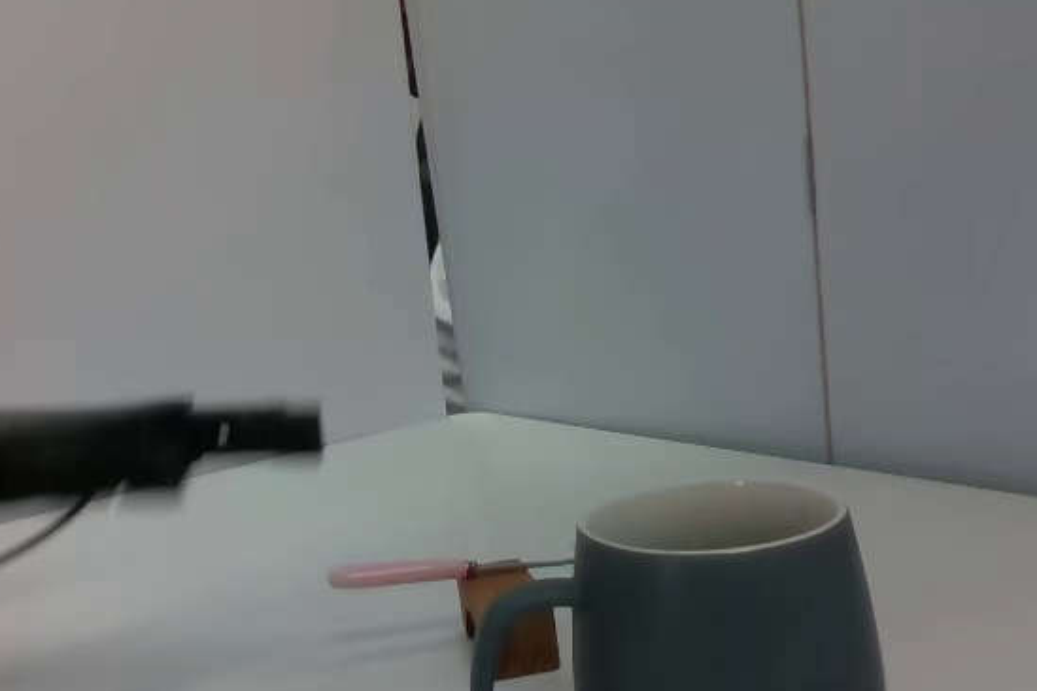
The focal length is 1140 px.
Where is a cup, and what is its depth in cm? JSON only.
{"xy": [730, 667], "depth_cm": 31.8}
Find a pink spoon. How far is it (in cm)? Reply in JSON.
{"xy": [414, 571], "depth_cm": 50.2}
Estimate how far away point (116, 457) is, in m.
0.42
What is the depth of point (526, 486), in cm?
77.0
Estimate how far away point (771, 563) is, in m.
0.32
